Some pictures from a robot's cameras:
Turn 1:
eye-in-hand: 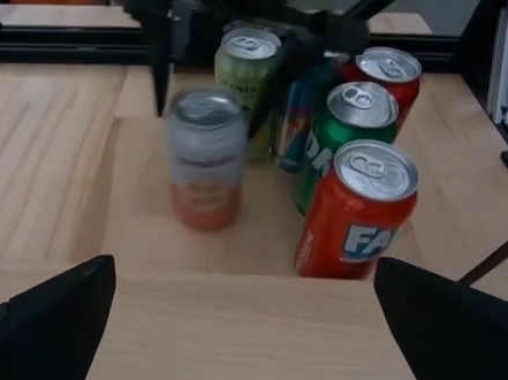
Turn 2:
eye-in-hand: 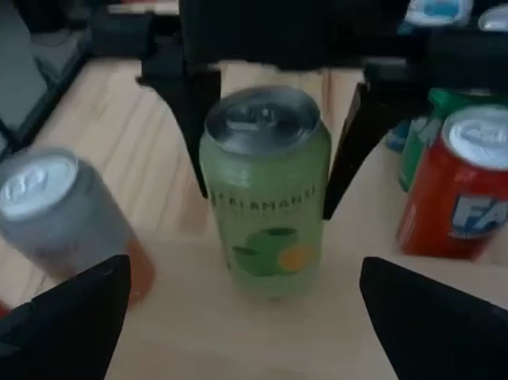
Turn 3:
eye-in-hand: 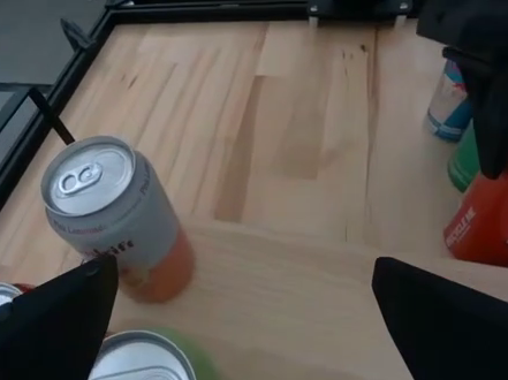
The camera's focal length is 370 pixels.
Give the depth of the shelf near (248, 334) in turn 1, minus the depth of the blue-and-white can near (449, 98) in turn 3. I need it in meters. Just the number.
-0.078
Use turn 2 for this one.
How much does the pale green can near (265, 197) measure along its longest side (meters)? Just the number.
0.113
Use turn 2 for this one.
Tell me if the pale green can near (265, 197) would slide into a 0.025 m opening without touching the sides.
No.
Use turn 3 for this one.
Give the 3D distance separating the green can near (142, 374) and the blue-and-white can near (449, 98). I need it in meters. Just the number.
0.346
